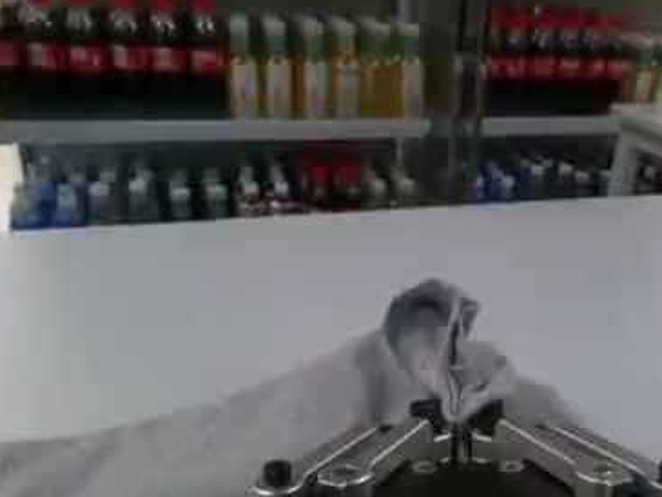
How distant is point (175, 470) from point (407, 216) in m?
0.368

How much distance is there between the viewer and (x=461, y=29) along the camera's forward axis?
46.41 inches

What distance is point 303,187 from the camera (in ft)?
4.547

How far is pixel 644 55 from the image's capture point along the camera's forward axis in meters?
1.402

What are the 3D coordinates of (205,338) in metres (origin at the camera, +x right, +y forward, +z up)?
(-0.077, 0.390, -0.057)

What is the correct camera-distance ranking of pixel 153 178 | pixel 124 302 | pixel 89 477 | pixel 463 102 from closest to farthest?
pixel 89 477 → pixel 124 302 → pixel 463 102 → pixel 153 178

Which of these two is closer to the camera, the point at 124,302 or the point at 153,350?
the point at 153,350

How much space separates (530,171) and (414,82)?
38.5 centimetres

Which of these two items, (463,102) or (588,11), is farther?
(588,11)

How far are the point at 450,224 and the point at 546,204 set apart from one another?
0.430 ft

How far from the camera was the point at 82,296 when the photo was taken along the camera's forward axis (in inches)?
17.40

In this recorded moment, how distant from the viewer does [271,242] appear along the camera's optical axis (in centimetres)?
52.9

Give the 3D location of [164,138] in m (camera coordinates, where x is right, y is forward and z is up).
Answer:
(-0.324, 1.255, 0.217)

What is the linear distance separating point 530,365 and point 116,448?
0.757 ft

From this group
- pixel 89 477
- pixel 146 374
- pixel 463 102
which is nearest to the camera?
pixel 89 477

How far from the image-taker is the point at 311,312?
0.418 meters

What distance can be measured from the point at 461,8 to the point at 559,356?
971mm

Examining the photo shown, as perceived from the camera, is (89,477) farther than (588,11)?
No

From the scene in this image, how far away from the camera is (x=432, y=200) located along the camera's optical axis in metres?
1.413

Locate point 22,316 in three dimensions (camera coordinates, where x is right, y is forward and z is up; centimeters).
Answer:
(-19.6, 41.7, -4.4)

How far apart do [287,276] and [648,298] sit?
28.0cm

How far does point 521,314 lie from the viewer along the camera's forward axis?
0.413 metres

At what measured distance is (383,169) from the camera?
1533 mm
